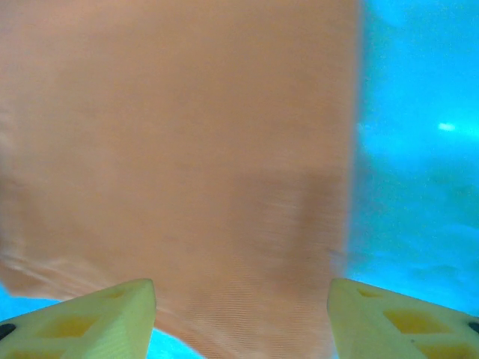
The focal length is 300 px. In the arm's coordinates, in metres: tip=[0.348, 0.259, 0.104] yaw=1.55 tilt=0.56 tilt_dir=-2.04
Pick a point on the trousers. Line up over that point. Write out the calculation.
Trousers: at (179, 149)
Going straight down, the gripper lands at: (312, 220)
Error right in the image ≈ -0.083 m
Error up in the image ≈ 0.034 m
Image right, in the arm's axes = (cos(yaw), sin(yaw)) = (cos(1.55), sin(1.55)) = (0.021, 1.000)
Image up, in the arm's axes = (-sin(yaw), cos(yaw)) = (-1.000, 0.021)
Move = error right · image right + error up · image up = -0.083 · (0.021, 1.000) + 0.034 · (-1.000, 0.021) = (-0.036, -0.082) m
Goal = tip + move = (0.348, 0.259) + (-0.036, -0.082) = (0.312, 0.177) m
Length of the move = √((-0.036)² + (-0.082)²) = 0.090 m
Lined up to begin with (within 0.02 m)? 0.090 ≥ 0.02, so no
